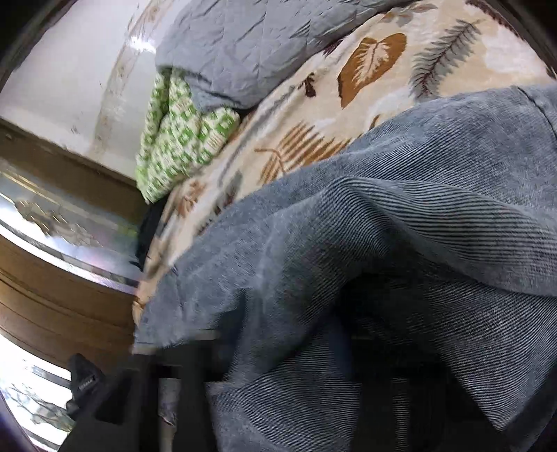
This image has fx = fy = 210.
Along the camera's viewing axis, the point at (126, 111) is 673 mm out.
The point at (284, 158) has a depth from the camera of 241 mm.
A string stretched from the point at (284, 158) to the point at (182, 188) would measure 421 mm.
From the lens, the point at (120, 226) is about 818 mm away.
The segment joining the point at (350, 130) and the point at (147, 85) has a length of 940 mm.
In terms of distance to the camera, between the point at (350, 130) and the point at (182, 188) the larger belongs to the point at (182, 188).
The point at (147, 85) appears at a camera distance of 596 mm.
